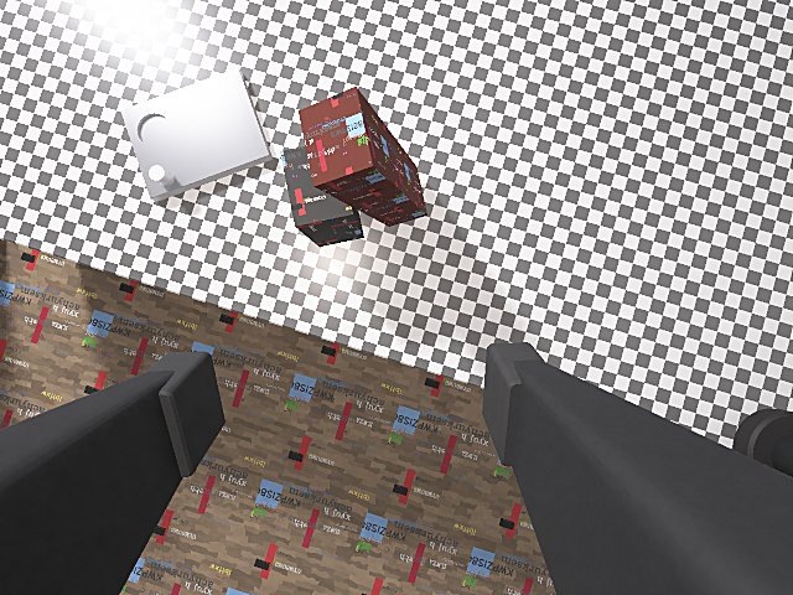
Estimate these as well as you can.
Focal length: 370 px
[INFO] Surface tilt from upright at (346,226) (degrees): 0 degrees
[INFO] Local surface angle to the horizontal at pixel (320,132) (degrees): 17 degrees
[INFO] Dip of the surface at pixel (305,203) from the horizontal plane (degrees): 0 degrees
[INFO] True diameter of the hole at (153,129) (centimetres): 4 cm
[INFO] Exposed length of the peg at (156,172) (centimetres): 2 cm
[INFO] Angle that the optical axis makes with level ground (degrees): 87 degrees
